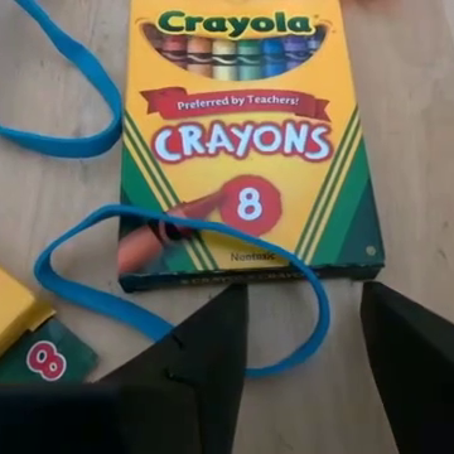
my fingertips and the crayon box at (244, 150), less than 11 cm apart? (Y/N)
Y

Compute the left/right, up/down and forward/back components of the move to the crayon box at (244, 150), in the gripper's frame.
left 1.6 cm / up 3.6 cm / forward 2.0 cm

